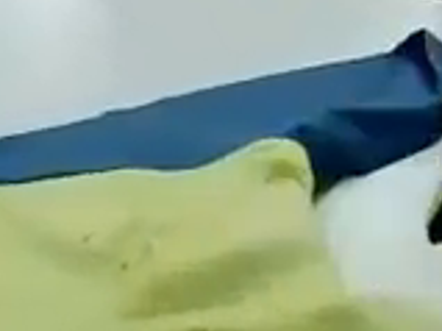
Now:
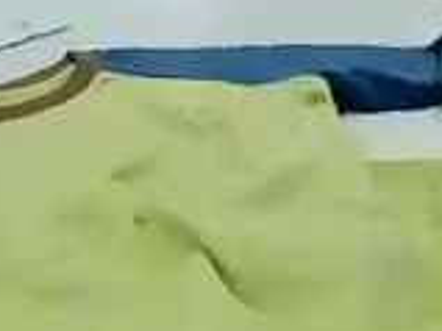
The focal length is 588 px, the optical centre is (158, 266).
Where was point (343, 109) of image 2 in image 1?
[323, 183]
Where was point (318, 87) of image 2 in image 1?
[285, 154]
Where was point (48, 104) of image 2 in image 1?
out of view
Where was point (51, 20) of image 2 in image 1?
out of view
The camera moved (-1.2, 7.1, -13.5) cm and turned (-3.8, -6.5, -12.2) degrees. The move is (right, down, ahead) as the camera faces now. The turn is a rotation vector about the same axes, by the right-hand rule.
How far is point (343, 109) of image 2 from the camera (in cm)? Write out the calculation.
Same point in image 1: (323, 183)
Lens distortion: too large to triangulate
Depth ≈ 37.8 cm
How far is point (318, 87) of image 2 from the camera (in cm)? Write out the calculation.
Same point in image 1: (285, 154)
Lens distortion: too large to triangulate
Depth ≈ 35.8 cm
